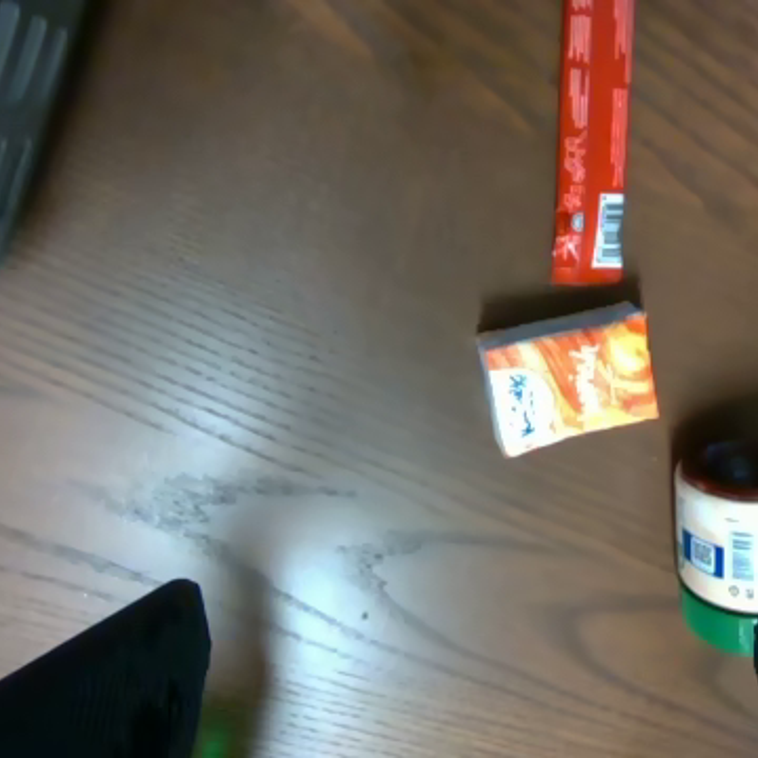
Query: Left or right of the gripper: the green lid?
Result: right
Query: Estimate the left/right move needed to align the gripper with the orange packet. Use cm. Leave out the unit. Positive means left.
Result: -3.9
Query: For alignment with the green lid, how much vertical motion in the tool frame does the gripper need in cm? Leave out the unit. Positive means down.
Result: 17.4
